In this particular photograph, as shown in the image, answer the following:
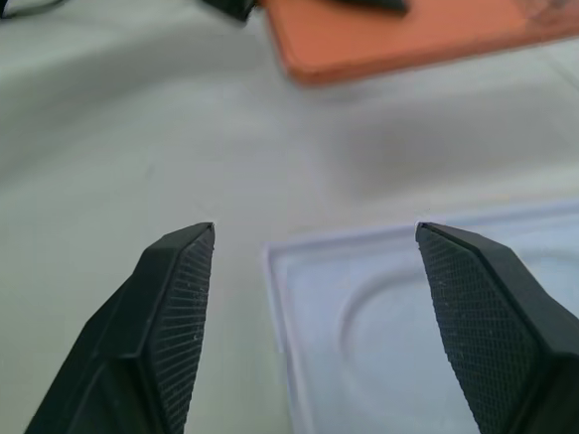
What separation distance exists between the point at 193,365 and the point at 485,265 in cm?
5.9

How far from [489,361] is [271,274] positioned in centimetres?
10.6

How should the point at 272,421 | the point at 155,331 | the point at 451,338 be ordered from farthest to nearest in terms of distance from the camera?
the point at 272,421, the point at 451,338, the point at 155,331

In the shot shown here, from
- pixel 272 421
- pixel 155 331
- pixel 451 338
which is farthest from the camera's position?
pixel 272 421

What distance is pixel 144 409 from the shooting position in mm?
61

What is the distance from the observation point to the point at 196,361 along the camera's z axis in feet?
0.26

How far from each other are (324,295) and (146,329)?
0.366 ft

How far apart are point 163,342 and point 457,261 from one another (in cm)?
6.0

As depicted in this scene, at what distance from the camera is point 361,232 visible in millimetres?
184

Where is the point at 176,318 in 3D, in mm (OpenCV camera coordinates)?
(-20, 18, 69)

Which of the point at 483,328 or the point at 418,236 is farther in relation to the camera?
the point at 418,236

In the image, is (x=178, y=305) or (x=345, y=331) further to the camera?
(x=345, y=331)

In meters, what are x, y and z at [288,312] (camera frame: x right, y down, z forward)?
(0.000, 0.038, 0.158)

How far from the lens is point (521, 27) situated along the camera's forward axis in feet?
0.54

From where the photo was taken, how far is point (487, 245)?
0.255 ft

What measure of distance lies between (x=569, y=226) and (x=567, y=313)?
15.9 cm

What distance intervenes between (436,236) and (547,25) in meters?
0.13

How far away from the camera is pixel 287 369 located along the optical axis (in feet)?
0.48

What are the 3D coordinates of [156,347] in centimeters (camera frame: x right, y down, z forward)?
(-2.1, 2.0, 6.0)

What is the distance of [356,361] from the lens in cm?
14.9

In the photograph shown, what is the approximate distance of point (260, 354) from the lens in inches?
5.76

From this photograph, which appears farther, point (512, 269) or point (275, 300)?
point (275, 300)

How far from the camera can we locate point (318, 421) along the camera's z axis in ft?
0.45
